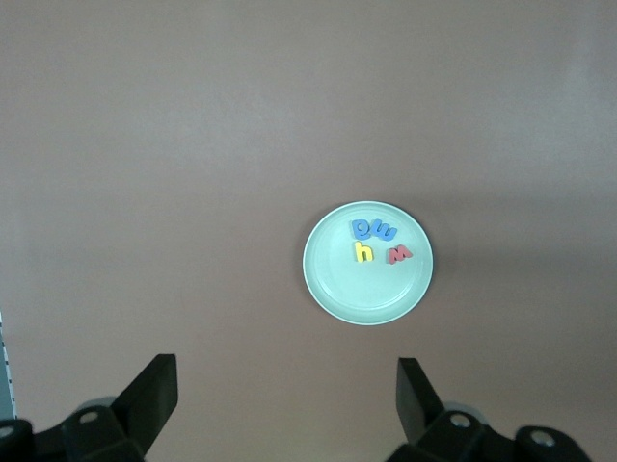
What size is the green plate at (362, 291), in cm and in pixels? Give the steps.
Actual span ≈ 20.0 cm
Edges: (303, 263), (432, 263)
Span in the image = 432 - 303 = 129 px
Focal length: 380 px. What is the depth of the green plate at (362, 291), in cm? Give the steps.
Depth = focal length · actual span / span in the image = 380 · 20.0 / 129 = 58.9 cm
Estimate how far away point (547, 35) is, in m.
0.517
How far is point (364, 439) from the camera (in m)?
0.667
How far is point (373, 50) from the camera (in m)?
0.543
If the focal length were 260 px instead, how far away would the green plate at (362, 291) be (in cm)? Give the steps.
Depth = focal length · actual span / span in the image = 260 · 20.0 / 129 = 40.3 cm
